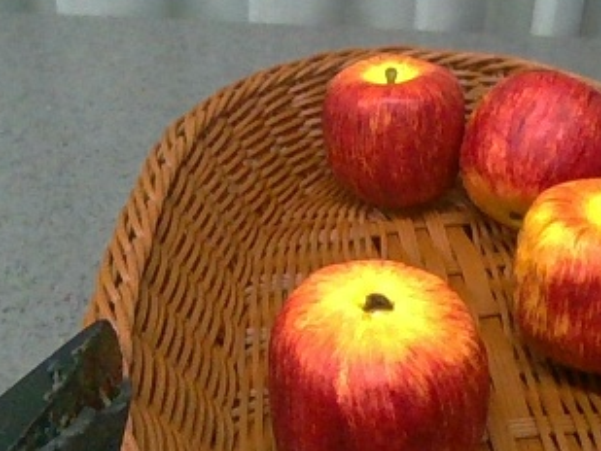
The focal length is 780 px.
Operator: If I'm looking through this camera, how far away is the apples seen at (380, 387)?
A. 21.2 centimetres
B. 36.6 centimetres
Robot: A
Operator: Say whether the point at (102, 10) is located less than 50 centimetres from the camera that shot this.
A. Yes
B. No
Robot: B
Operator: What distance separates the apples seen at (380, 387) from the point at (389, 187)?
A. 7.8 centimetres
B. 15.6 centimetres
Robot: B
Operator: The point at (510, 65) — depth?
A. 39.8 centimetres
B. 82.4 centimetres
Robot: A
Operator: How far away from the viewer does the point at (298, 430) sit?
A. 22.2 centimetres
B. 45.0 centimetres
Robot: A
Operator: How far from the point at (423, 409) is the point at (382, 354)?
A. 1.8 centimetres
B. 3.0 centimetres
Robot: A
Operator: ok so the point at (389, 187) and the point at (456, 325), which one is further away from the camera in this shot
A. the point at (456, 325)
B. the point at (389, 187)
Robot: B
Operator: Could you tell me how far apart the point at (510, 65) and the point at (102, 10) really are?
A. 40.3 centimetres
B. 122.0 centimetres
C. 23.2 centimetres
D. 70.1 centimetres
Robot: A
